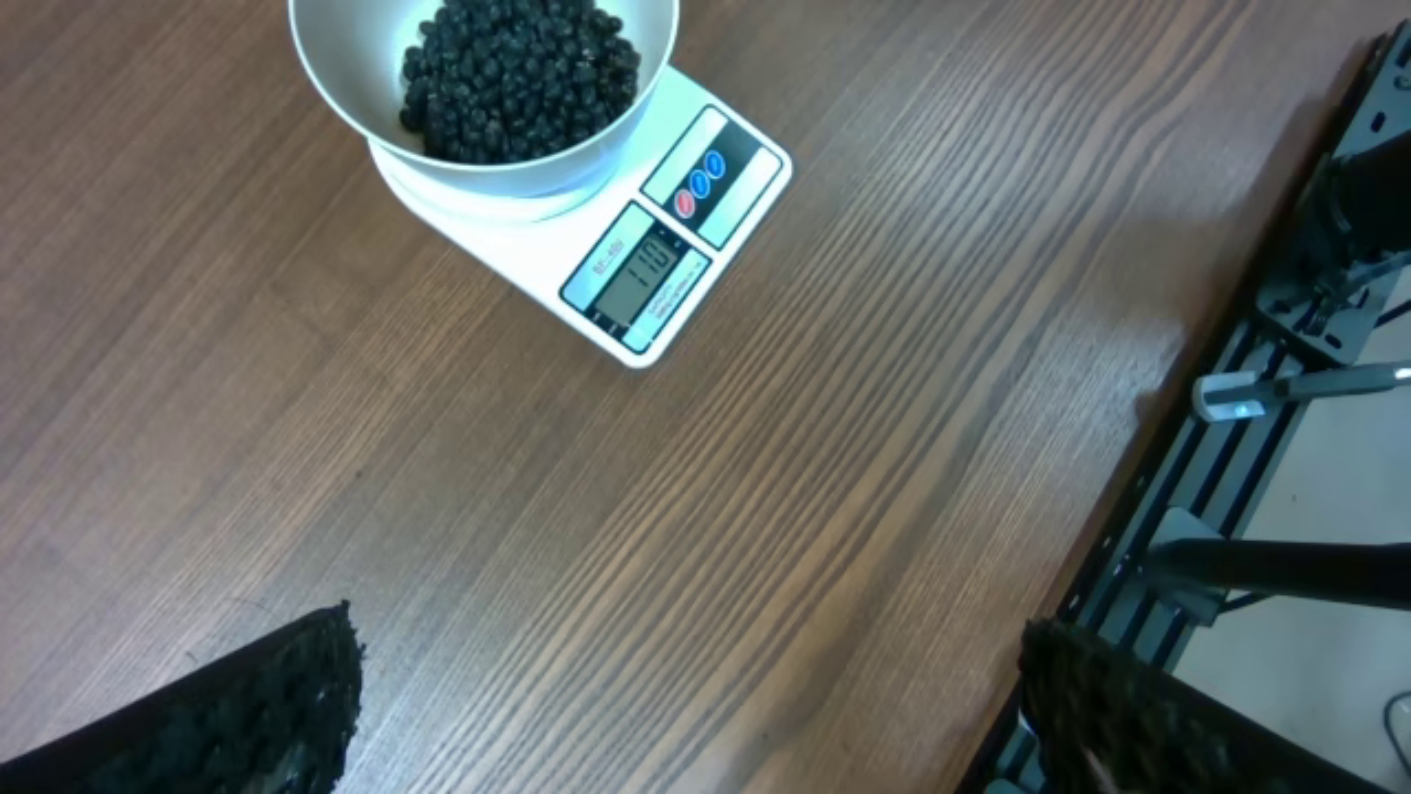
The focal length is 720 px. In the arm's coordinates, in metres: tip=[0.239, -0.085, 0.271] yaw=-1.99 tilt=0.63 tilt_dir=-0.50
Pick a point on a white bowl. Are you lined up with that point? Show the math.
White bowl: at (356, 34)
Spot straight below the gripper: (671, 553)
Error right in the picture ≈ -0.156 m
Error up in the picture ≈ 0.244 m
Picture right, in the arm's axes = (cos(yaw), sin(yaw)) = (cos(-1.99), sin(-1.99)) = (-0.407, -0.913)
Picture up, in the arm's axes = (-sin(yaw), cos(yaw)) = (0.913, -0.407)
Move = error right × picture right + error up × picture up = -0.156 × (-0.407, -0.913) + 0.244 × (0.913, -0.407) = (0.286, 0.043) m
Target = tip + move = (0.239, -0.085) + (0.286, 0.043) = (0.525, -0.042) m
Distance to move = √(0.286² + 0.043²) = 0.289 m
Lined up (within 0.02 m)? 0.289 ≥ 0.02, so no
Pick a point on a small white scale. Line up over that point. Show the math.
Small white scale: at (629, 250)
Spot straight below the gripper: (671, 553)
Error right in the picture ≈ -0.026 m
Error up in the picture ≈ 0.159 m
Picture right, in the arm's axes = (cos(yaw), sin(yaw)) = (cos(-1.99), sin(-1.99)) = (-0.407, -0.913)
Picture up, in the arm's axes = (-sin(yaw), cos(yaw)) = (0.913, -0.407)
Move = error right × picture right + error up × picture up = -0.026 × (-0.407, -0.913) + 0.159 × (0.913, -0.407) = (0.156, -0.041) m
Target = tip + move = (0.239, -0.085) + (0.156, -0.041) = (0.395, -0.126) m
Distance to move = √(0.156² + (-0.041)²) = 0.161 m
Lined up already (within 0.02 m)? 0.161 ≥ 0.02, so no
